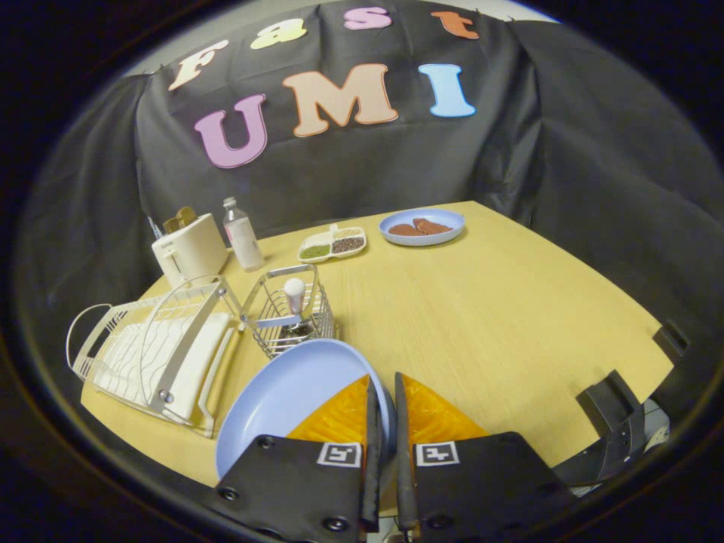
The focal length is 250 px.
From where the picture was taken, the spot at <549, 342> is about 9.0 in away.
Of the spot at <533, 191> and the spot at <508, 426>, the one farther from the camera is the spot at <533, 191>.
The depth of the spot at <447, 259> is 17.2 in.
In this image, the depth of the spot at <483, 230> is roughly 20.8 in.
